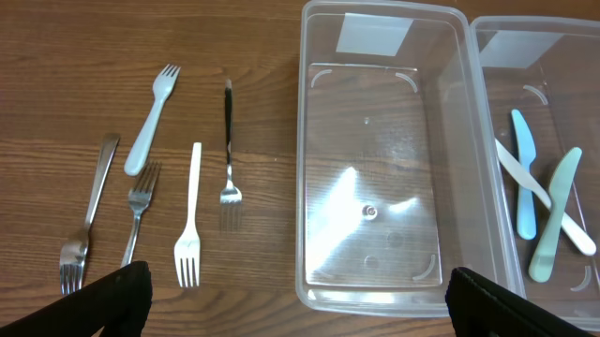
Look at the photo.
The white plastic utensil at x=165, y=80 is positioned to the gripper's left.
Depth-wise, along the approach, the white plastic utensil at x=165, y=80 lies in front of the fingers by 0.335 m.
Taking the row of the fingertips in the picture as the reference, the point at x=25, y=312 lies below it.
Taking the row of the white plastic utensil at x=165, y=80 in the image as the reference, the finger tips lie below it.
